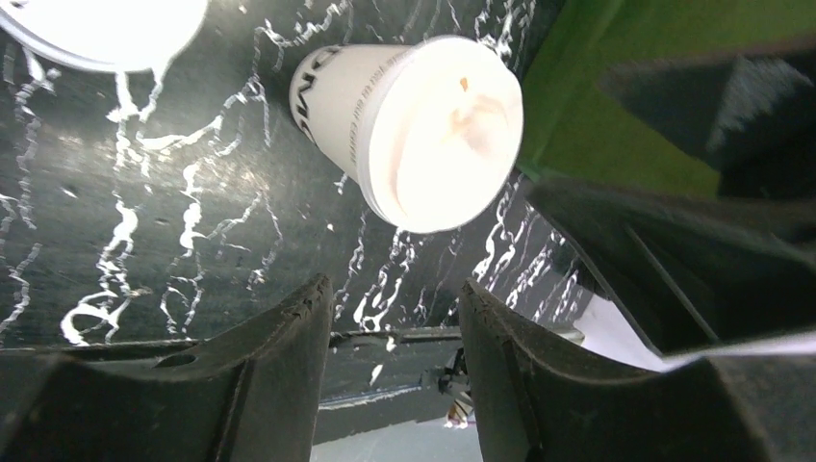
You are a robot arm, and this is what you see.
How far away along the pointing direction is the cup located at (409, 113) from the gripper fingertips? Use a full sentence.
Along the tool axis, the cup located at (409, 113) sits beyond the tool tip by 60 millimetres.
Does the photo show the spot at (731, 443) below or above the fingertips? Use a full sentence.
The spot at (731, 443) appears below the fingertips in the photo.
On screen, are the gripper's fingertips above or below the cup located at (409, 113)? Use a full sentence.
In the image, the gripper's fingertips are below the cup located at (409, 113).
